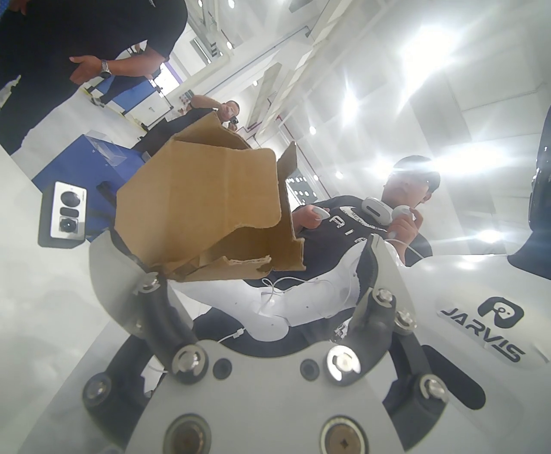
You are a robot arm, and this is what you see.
### For this image, is point 237,68 less than 900 centimeters away from the camera? Write 1 for yes and 0 for no.
1

### For this image, determine the depth of point 303,375. Give it in cm. A rough figure will do.
6 centimeters

### what is distance of point 454,294 to the camera
Give it in cm. A rough figure will do.
21 centimeters

### From this vantage point, how far off is point 336,241? Give it in cm. A rough figure will do.
78 centimeters

### please estimate depth for point 177,312
Give it in cm. A rough figure will do.
7 centimeters

### As seen in the photo, which lies farther from the camera: point 100,146 or point 389,125?
Point 389,125

